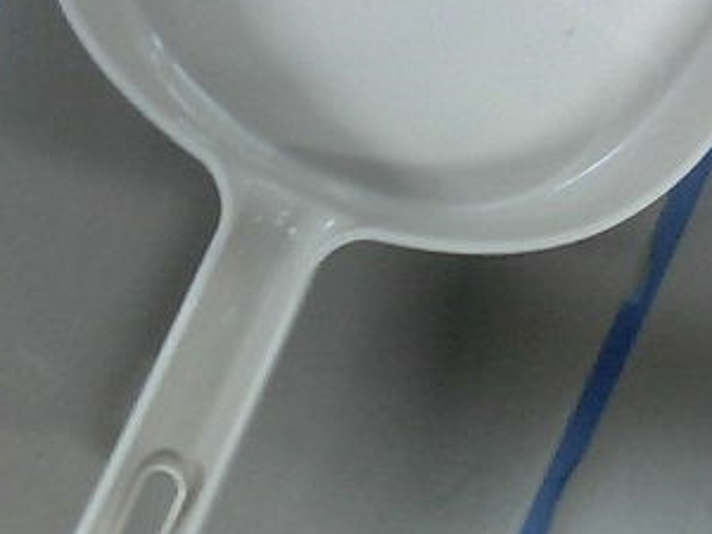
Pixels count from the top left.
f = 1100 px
The surface at (416, 93) is at a depth of 0.37 m.
The estimated distance from the surface at (335, 24) to the surface at (416, 93) is 0.03 m.
The estimated distance from the surface at (473, 210) to the surface at (150, 81) is 0.11 m.
From the lens, the surface at (210, 392) is about 0.37 m away.
Relative to the camera, the surface at (117, 264) sits at a depth of 0.38 m.
From where the picture was taken, the surface at (637, 245) is about 0.38 m away.
The camera sees the surface at (473, 210) at a depth of 0.37 m.
